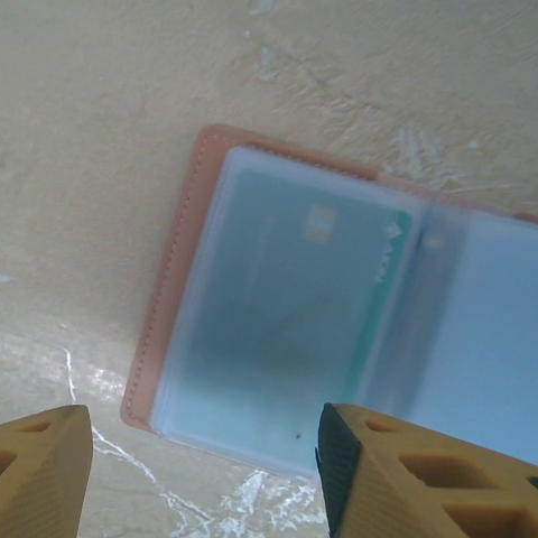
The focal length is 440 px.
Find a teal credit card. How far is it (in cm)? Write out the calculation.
Pixel: (305, 247)
Edge pixels: (239, 459), (329, 171)
Size in pixels = √((329 - 239)² + (459 - 171)²) = 302 px
Real size ≈ 9.6 cm
Distance from the camera = focal length · real size / size in pixels = 440 · 9.6 / 302 = 14.0 cm
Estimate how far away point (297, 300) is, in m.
0.14
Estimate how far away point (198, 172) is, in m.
0.15
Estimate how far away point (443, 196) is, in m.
0.14
